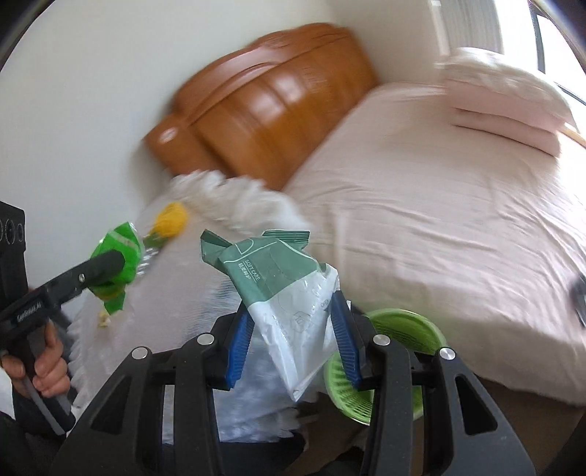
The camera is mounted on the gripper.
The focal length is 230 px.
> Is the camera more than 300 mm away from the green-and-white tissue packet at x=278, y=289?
No
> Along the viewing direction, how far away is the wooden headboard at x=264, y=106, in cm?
75.5 cm
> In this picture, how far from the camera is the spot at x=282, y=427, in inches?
21.7 in
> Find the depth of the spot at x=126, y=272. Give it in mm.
138 mm
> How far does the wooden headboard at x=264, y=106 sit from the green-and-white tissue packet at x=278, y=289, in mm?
850 mm
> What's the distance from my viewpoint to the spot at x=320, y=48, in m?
0.880 m
